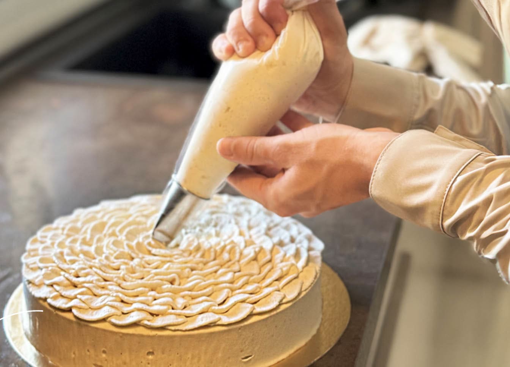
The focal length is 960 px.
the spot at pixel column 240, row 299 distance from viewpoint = 892 millimetres
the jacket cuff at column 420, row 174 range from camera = 828 millimetres
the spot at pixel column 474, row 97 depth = 1040 millimetres
